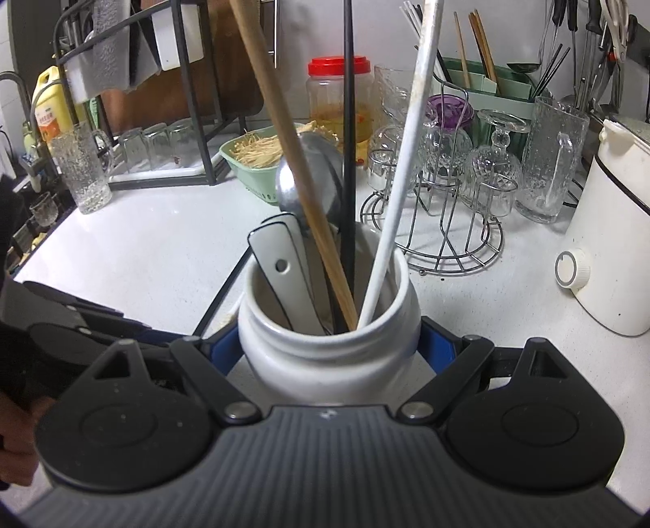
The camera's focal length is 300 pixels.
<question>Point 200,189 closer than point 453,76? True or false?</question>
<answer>False.</answer>
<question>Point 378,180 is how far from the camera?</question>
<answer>I'd say 41.6 cm.</answer>
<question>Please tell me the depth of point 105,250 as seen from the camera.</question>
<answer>The camera is 33.7 cm from point 105,250.</answer>
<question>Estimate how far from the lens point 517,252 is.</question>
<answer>Maybe 29.6 cm.</answer>
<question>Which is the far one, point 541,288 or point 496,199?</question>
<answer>Point 496,199 is more distant.</answer>
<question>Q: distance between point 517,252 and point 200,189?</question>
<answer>It's about 44.8 cm.</answer>
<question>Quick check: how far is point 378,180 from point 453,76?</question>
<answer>About 19.4 cm apart.</answer>
